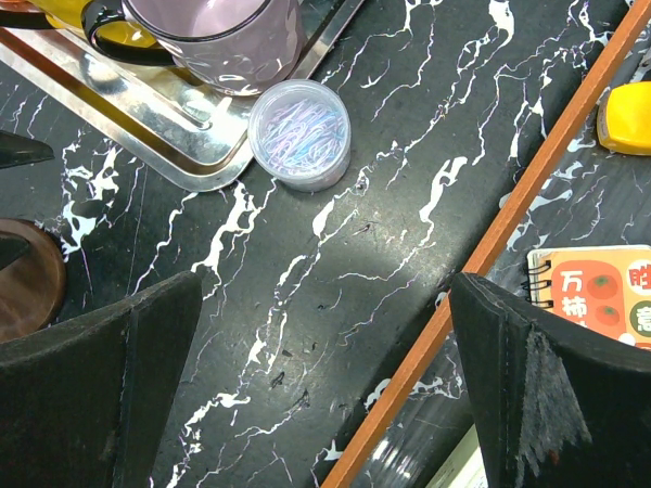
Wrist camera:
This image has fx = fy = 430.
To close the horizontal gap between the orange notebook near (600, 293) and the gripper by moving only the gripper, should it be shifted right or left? right
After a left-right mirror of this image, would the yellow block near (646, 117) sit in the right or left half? left
